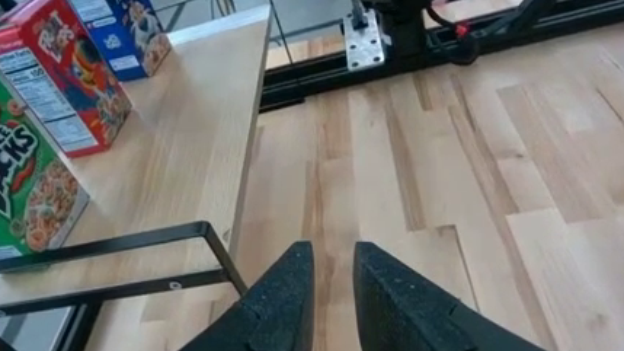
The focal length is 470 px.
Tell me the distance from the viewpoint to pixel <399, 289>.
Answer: 8.0 cm.
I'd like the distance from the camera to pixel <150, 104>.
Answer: 45.4 cm.
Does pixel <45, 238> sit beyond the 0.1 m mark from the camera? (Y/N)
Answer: Y.
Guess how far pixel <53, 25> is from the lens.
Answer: 36.8 cm.
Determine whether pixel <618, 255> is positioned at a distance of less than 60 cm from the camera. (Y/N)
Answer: Y.
